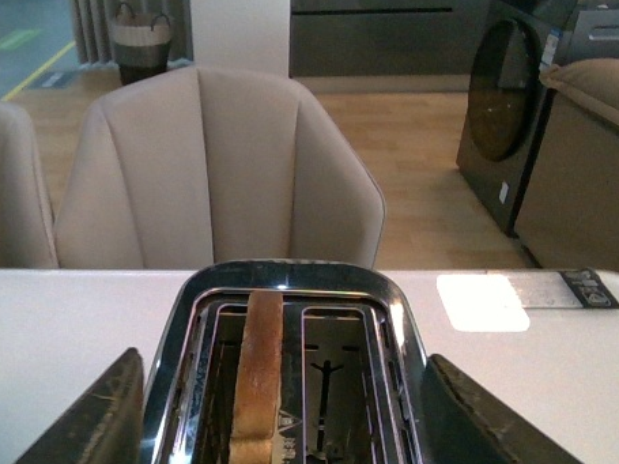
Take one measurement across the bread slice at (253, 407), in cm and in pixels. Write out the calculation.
Real size ~ 1.9 cm
Endpoints: (234, 405), (277, 410)
Apparent size = sqrt((277 - 234)**2 + (410 - 405)**2) = 43 px
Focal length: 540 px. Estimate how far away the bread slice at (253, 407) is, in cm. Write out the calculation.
Distance = focal length * real size / apparent size = 540 * 1.9 / 43 = 23.9 cm
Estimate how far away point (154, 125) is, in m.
0.838
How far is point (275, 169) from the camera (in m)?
0.866
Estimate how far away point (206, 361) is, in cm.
31.2
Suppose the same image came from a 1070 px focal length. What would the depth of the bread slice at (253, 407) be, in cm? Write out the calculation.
Distance = focal length * real size / apparent size = 1070 * 1.9 / 43 = 47.3 cm
